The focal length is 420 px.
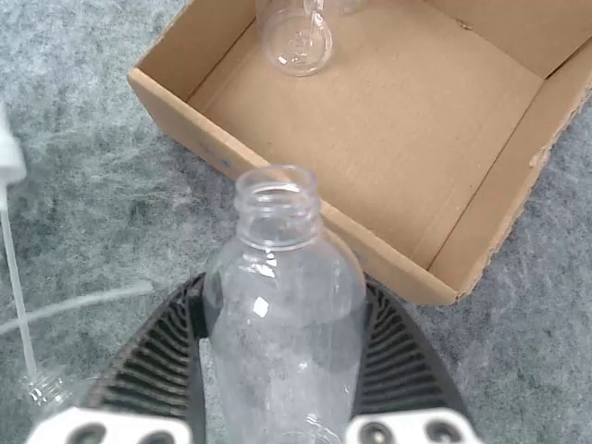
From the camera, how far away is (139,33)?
0.233 m

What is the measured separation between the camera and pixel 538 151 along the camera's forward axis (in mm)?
178

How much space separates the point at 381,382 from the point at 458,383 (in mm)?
133

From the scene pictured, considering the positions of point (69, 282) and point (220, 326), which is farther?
point (69, 282)

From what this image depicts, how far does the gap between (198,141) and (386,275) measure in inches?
4.07

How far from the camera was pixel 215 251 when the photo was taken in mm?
207

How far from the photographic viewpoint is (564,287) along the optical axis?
0.720 ft

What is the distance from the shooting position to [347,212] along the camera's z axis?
21.7 centimetres

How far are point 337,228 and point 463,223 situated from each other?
76 mm

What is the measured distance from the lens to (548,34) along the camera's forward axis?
219 mm

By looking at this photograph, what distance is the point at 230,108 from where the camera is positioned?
8.90 inches

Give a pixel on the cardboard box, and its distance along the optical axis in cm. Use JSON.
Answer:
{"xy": [398, 121], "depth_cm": 23.1}

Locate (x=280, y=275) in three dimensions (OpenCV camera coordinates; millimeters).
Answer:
(-7, 14, 114)

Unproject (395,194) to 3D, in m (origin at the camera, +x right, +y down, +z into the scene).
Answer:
(0.048, -0.015, 0.221)

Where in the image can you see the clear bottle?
[277, 221]

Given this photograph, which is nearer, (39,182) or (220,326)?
(220,326)

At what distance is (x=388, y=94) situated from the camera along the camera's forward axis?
234 mm

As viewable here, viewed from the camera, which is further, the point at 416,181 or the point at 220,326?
the point at 416,181

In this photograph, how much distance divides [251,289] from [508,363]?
15.8 centimetres
